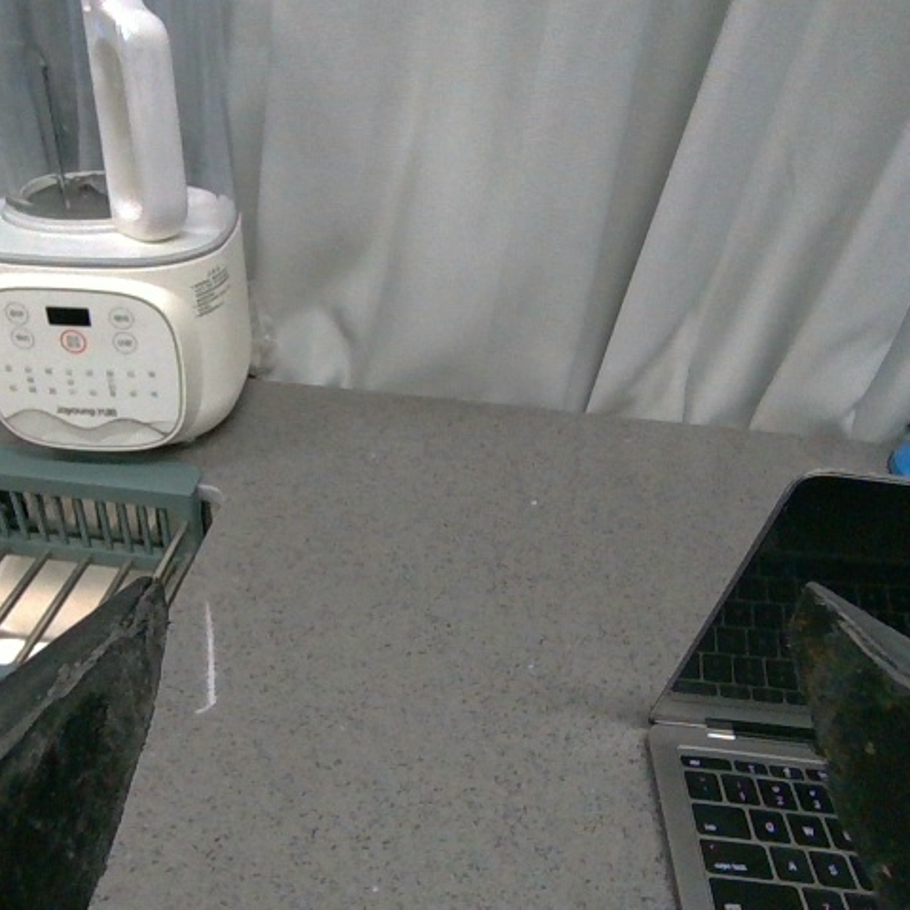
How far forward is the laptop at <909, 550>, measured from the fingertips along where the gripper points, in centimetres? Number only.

16.8

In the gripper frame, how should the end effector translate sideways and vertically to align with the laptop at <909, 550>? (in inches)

right 7.7; down 4.6

